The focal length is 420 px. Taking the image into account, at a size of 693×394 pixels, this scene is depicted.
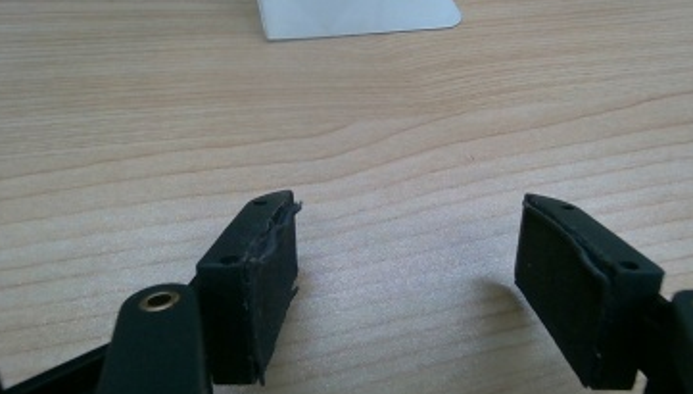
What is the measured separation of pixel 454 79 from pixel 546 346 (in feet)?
0.323

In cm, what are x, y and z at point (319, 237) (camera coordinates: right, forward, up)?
(-0.7, 11.5, -1.1)

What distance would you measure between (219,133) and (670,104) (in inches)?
6.53

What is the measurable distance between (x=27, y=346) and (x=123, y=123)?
70 millimetres

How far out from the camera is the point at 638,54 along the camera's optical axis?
0.169 m

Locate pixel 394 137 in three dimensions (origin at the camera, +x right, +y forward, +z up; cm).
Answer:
(1.6, 13.7, 2.0)

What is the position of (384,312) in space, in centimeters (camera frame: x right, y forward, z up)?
(1.0, 10.4, -2.9)

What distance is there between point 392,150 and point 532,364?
2.86 inches

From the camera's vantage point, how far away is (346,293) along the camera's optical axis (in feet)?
0.349

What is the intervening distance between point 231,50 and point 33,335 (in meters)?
0.110

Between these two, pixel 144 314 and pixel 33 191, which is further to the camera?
pixel 33 191

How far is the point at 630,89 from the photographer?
0.512ft

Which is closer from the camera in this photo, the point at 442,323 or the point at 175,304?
the point at 175,304

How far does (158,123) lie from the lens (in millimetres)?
137

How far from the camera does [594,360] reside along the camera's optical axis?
6.7cm

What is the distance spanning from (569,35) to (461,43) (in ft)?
0.165

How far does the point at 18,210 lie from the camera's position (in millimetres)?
117

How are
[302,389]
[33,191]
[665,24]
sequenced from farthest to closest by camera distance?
[665,24] → [33,191] → [302,389]

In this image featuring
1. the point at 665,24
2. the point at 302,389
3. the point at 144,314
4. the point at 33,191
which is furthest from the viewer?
the point at 665,24

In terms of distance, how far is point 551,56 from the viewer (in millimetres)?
166

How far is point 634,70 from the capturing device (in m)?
0.163

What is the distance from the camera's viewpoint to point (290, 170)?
128 millimetres

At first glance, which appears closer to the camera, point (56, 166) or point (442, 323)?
point (442, 323)
